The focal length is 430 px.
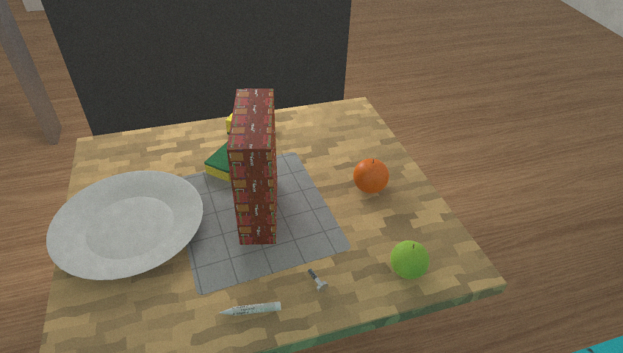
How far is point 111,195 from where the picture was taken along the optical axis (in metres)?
0.810

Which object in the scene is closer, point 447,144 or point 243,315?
point 243,315

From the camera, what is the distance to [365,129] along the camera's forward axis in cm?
100.9

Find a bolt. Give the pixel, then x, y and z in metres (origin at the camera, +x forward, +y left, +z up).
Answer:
(320,284), at (0.662, -0.014, -0.167)

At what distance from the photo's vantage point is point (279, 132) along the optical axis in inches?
39.19

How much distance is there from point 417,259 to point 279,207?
279 millimetres

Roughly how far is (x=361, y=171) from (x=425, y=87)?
1.798 metres

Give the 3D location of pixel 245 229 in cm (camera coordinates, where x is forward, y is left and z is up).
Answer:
(71.2, 11.0, -8.8)

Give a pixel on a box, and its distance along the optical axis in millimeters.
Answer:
(253,165), 623 millimeters

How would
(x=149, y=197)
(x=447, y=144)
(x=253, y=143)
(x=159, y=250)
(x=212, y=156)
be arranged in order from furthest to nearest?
(x=447, y=144) > (x=212, y=156) > (x=149, y=197) > (x=159, y=250) > (x=253, y=143)

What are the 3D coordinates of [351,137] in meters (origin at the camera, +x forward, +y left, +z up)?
(0.986, -0.092, 0.091)

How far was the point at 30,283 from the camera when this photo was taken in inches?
55.63

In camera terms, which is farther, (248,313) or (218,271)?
(218,271)

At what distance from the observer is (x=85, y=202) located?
2.584 ft

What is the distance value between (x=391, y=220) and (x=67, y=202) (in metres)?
0.591

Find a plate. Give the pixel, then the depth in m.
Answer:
(124, 225), 0.762 m

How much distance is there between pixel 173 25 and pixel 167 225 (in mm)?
533

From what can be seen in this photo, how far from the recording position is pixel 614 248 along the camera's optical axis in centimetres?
157.7

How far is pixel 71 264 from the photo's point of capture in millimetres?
679

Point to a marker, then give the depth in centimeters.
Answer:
(253, 309), 63.4 centimeters

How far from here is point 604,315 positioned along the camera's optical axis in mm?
1370
